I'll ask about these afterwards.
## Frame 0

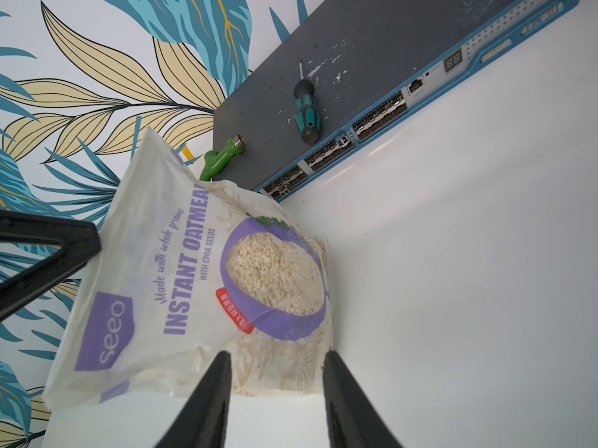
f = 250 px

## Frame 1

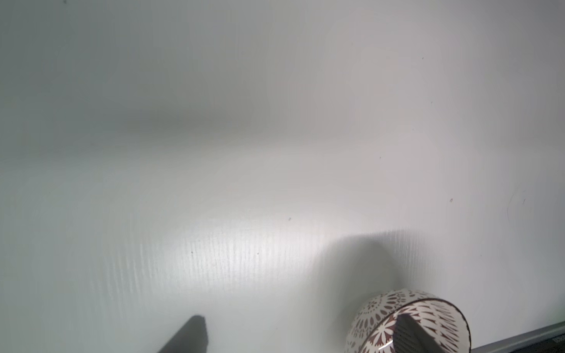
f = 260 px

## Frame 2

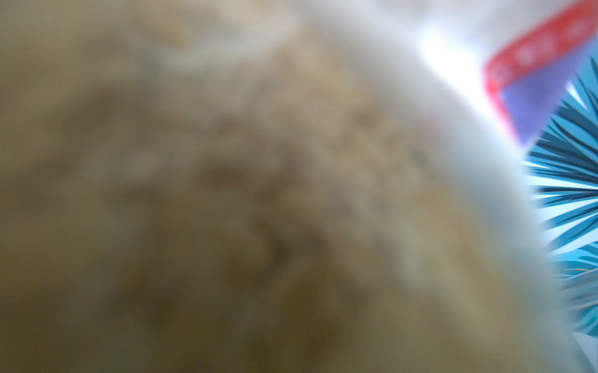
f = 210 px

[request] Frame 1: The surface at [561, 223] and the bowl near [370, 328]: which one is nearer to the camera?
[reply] the bowl near [370, 328]
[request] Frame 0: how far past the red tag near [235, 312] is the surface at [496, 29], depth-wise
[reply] 9.4 cm
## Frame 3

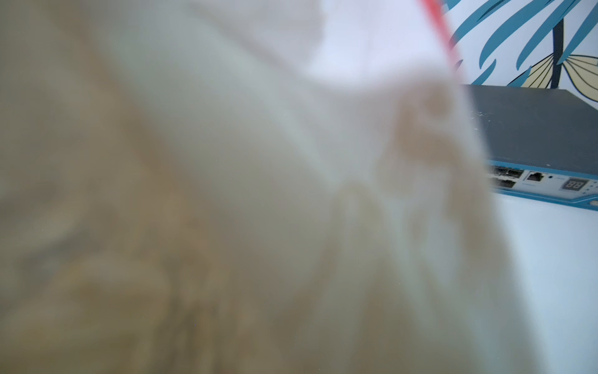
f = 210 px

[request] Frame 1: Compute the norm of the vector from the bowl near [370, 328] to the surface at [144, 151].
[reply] 19.7 cm
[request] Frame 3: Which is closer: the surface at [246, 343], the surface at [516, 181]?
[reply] the surface at [246, 343]
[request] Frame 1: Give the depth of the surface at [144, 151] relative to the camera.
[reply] 18.1 cm
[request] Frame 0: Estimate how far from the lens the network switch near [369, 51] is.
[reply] 31.5 cm
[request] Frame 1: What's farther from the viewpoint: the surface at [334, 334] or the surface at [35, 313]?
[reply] the surface at [334, 334]
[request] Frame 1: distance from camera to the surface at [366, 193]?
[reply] 22.6 cm
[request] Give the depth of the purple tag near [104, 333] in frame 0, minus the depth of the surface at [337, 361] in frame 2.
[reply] 5.0 cm
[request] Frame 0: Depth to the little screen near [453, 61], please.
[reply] 26.4 cm
